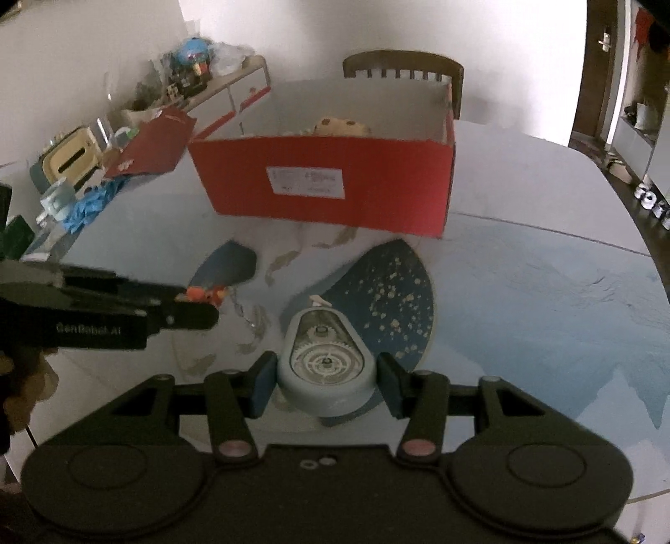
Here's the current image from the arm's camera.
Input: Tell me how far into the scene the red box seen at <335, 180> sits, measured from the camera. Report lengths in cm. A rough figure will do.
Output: 28 centimeters
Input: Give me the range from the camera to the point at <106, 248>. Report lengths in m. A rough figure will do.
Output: 0.39 meters
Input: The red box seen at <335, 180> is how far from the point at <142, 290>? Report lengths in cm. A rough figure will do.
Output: 20 centimeters
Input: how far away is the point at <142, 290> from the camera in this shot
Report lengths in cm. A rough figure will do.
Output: 21 centimeters
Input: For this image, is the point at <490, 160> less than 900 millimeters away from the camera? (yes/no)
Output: yes
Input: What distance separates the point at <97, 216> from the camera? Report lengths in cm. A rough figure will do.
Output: 47 centimeters
